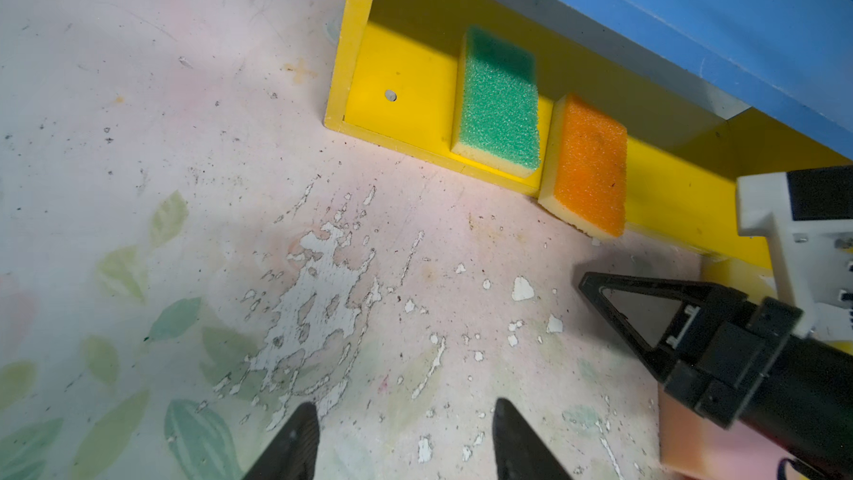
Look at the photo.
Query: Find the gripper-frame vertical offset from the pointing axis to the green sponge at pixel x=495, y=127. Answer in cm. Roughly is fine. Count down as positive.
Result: -4
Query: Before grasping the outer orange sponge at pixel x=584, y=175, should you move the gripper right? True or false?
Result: True
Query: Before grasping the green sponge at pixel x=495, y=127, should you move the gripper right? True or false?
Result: True
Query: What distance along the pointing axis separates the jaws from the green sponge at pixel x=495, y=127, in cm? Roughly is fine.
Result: 19
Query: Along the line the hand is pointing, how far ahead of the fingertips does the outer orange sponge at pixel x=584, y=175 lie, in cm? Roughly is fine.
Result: 19
